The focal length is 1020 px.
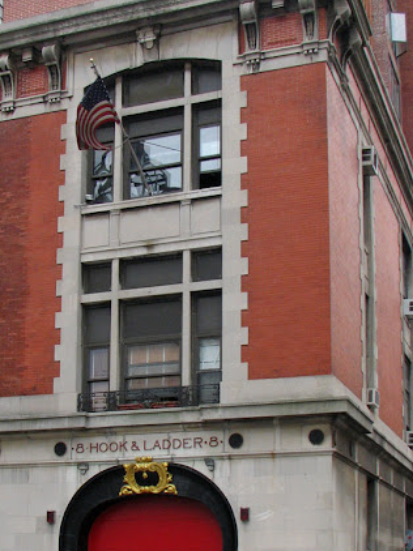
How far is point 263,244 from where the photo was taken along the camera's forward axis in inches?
873

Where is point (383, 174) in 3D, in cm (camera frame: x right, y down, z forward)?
(532, -304, 3075)

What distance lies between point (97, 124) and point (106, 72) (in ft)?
8.33

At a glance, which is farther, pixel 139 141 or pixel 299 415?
pixel 139 141

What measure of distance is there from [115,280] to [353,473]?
22.5 ft

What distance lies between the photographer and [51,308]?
77.8 feet

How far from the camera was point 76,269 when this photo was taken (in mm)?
23687

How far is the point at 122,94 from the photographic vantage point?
24636mm

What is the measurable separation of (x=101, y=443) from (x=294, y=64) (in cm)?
945

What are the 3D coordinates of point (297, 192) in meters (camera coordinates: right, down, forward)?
(1.96, -1.80, 22.11)

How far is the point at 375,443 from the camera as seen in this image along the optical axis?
2451cm

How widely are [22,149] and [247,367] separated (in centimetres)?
813

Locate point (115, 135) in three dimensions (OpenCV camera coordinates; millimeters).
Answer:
(-2170, -3356, 24338)

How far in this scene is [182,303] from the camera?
22.9 metres

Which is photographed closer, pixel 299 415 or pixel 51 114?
pixel 299 415

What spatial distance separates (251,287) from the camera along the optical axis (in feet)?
72.3

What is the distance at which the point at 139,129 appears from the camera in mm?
24441

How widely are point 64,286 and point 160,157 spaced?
12.4ft

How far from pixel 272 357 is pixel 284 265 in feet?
6.52

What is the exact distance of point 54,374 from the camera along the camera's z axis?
916 inches
